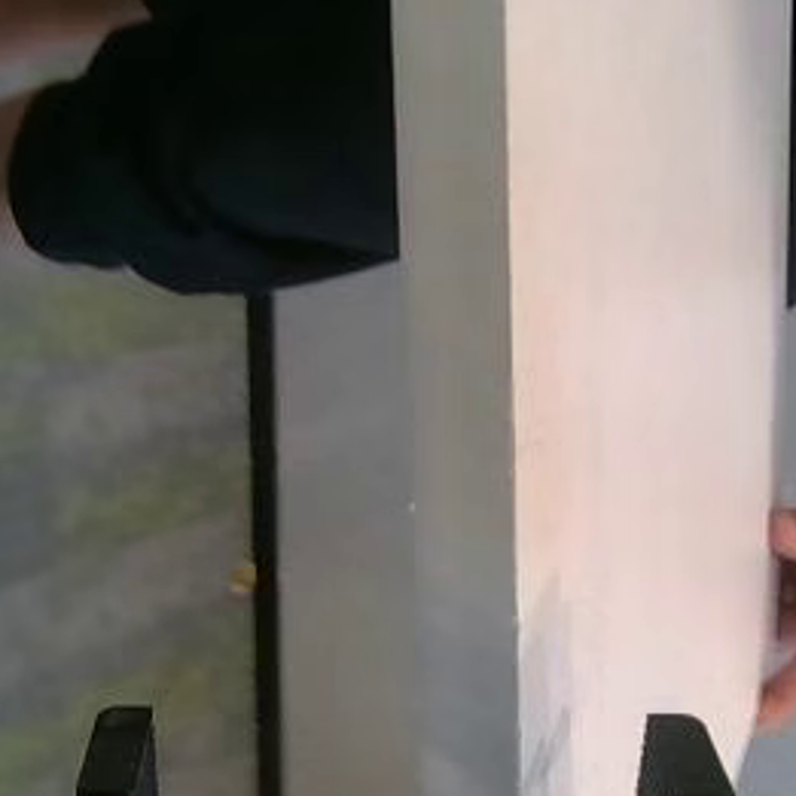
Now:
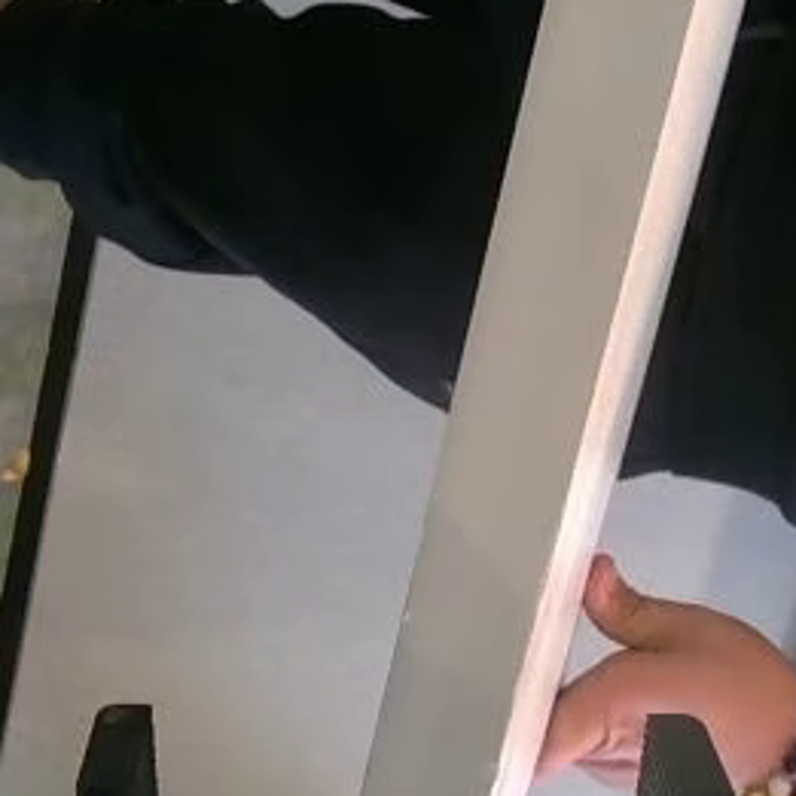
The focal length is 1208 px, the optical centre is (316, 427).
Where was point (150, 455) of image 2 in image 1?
[367, 542]
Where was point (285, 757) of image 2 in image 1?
out of view
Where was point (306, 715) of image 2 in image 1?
hidden
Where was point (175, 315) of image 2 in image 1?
[361, 403]
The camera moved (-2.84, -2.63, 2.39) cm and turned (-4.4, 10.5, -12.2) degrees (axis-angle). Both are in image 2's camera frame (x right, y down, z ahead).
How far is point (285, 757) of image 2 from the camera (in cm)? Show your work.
Same point in image 1: out of view, so can't triangulate
Estimated depth ≈ 152.3 cm
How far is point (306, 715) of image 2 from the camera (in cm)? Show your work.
Same point in image 1: hidden, so can't triangulate
Estimated depth ≈ 150.4 cm
